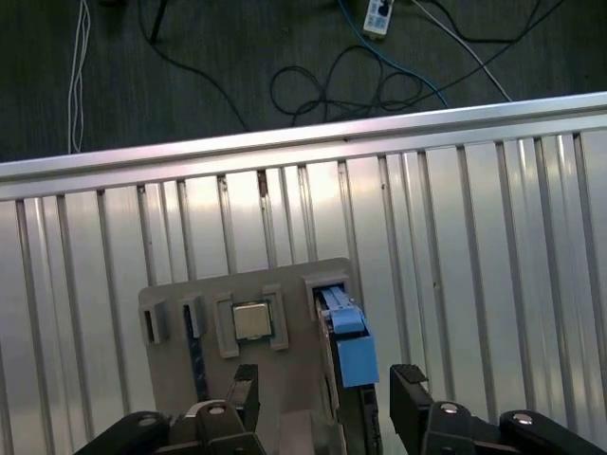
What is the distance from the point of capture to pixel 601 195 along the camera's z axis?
37.5 cm

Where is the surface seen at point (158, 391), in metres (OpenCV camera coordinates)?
(-0.138, 0.152, 0.360)

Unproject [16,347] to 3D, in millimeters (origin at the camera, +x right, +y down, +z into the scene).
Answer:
(-280, 112, 365)

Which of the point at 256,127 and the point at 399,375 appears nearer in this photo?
the point at 399,375

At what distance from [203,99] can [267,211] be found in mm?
974

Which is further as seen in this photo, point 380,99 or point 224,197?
point 380,99

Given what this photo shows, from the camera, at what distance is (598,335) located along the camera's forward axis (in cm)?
37.4

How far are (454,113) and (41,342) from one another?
468 mm

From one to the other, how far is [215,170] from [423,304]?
24.4 centimetres

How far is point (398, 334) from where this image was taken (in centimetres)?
37.2

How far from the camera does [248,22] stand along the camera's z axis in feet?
3.984

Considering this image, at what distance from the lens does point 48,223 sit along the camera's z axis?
0.366 m

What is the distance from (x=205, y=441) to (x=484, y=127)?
383 mm

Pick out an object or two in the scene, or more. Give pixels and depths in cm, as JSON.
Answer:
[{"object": "small square silver chip", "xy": [251, 321], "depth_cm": 34.8}]

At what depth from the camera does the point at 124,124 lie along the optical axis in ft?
3.972

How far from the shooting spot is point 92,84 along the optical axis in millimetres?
1213

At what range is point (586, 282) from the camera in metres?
0.374

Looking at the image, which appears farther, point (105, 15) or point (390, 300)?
point (105, 15)
